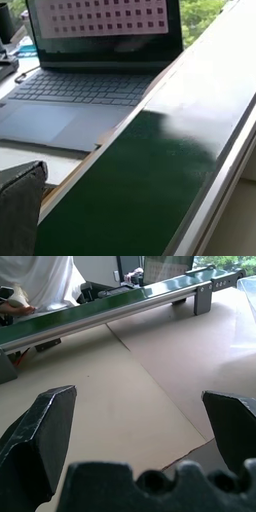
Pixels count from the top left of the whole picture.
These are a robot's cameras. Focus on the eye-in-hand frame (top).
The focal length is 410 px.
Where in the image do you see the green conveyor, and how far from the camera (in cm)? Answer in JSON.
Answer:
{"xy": [150, 186], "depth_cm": 23.3}

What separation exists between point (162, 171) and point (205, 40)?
19.9cm

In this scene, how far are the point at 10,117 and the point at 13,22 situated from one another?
0.508 meters

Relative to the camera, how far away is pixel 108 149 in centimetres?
27.3

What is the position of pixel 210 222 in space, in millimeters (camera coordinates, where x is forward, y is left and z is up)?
(215, -44, -51)

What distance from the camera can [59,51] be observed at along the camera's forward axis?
0.776 metres

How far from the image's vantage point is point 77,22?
733 millimetres

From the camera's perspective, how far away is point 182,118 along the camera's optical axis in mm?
285

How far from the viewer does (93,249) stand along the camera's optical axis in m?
0.201

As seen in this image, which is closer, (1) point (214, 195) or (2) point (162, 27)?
(1) point (214, 195)

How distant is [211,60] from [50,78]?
468mm

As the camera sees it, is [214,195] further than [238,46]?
No

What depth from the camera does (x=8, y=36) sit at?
1103 millimetres

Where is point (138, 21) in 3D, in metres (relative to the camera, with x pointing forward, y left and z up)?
(0.678, -0.018, 0.174)

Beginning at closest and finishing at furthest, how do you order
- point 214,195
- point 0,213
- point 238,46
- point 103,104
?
point 0,213, point 214,195, point 238,46, point 103,104

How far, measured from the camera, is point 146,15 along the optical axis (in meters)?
0.668

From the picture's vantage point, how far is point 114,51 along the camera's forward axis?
0.721 meters

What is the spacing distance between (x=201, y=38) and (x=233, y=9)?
0.245 ft
